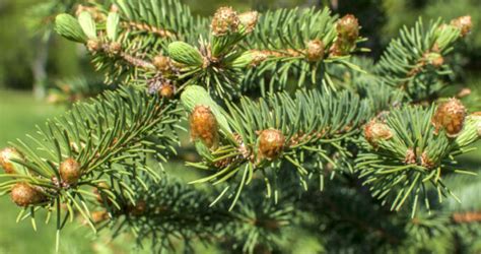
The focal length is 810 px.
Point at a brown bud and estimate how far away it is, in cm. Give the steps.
Location: (204, 126)
Edges: (197, 106), (212, 147)
Size in the image = sqrt((212 - 197)^2 + (147 - 106)^2) = 44 px
Real size ≈ 1.9 cm
Distance from the camera = focal length * real size / size in the image = 810 * 1.9 / 44 = 35.0 cm
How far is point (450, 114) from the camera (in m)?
0.348
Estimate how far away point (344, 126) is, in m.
0.415
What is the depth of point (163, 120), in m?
0.399
